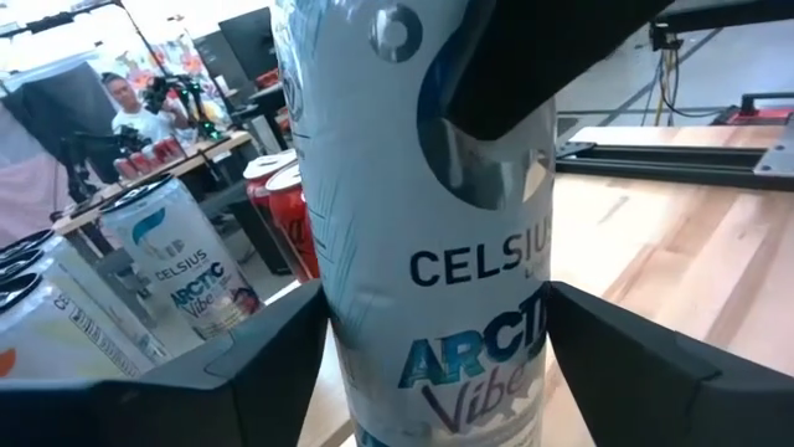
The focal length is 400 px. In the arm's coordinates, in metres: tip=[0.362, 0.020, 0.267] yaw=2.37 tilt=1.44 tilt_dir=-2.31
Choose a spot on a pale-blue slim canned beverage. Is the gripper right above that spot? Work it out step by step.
Pale-blue slim canned beverage: at (433, 248)
Where the gripper would land: below the picture
Error right in the picture ≈ 0.004 m
Error up in the picture ≈ -0.020 m (as if seen from straight overhead; perspective puts the point's pixel above the landing spot)
Picture right, in the arm's axes = (cos(yaw), sin(yaw)) = (cos(2.37), sin(2.37)) = (-0.717, 0.697)
Picture up, in the arm's axes = (-sin(yaw), cos(yaw)) = (-0.697, -0.717)
Move = error right * picture right + error up * picture up = 0.004 * (-0.717, 0.697) + (-0.020) * (-0.697, -0.717) = (0.011, 0.017) m
Goal = tip + move = (0.362, 0.020) + (0.011, 0.017) = (0.373, 0.037) m
Distance to move = sqrt(0.011^2 + 0.017^2) = 0.02025 m
Lined up (within 0.02 m)? 0.02025 >= 0.02, so no
